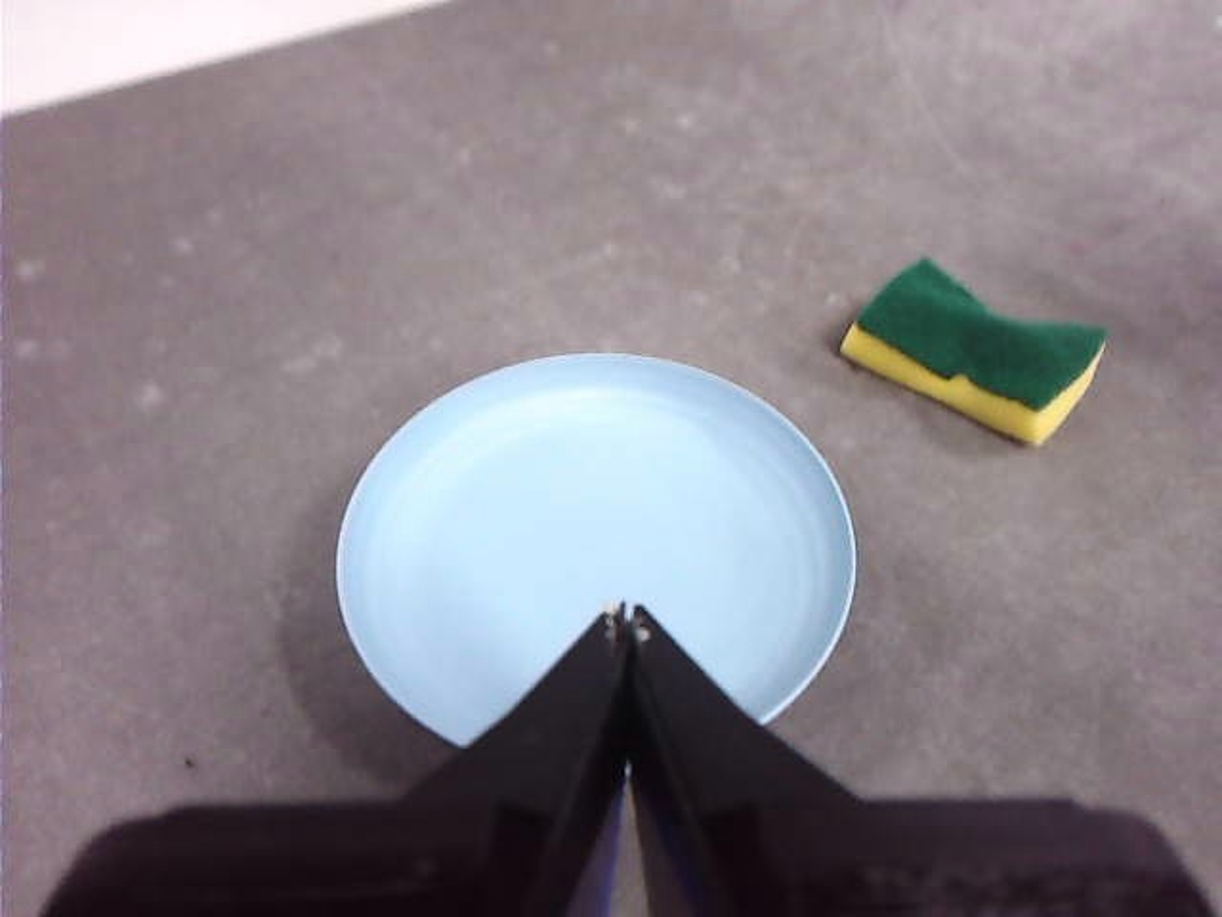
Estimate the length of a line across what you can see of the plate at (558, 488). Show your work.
Actual size ≈ 20.5 cm
Opposite edges: (338, 563), (850, 524)
Size in the image = √((850 - 338)² + (563 - 524)²) = 513 px
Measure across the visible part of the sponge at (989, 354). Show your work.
Actual size ≈ 10.5 cm
Opposite edges: (869, 304), (1082, 393)
Size in the image = √((1082 - 869)² + (393 - 304)²) = 231 px
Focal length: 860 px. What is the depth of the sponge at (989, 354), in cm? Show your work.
Distance = focal length × actual size / size in the image = 860 × 10.5 / 231 = 39.1 cm
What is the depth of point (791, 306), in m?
0.48
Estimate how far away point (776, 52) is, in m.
0.69
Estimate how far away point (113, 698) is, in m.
0.32
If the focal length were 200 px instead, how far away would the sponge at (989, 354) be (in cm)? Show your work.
Distance = focal length × actual size / size in the image = 200 × 10.5 / 231 = 9.1 cm
